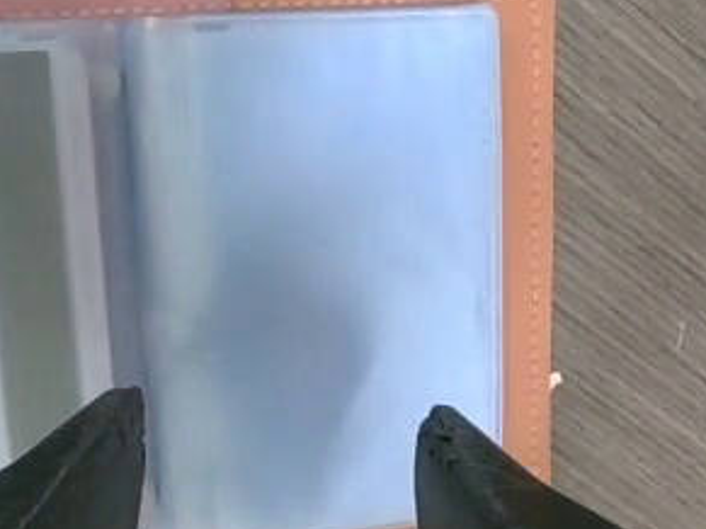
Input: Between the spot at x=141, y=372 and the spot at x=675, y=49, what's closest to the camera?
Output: The spot at x=141, y=372
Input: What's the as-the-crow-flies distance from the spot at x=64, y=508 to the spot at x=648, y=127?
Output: Approx. 14 cm
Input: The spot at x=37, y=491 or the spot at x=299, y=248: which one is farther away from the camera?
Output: The spot at x=299, y=248
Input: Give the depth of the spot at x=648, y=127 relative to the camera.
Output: Approx. 19 cm
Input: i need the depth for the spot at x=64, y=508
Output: Approx. 10 cm
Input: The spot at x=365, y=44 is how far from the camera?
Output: Approx. 17 cm
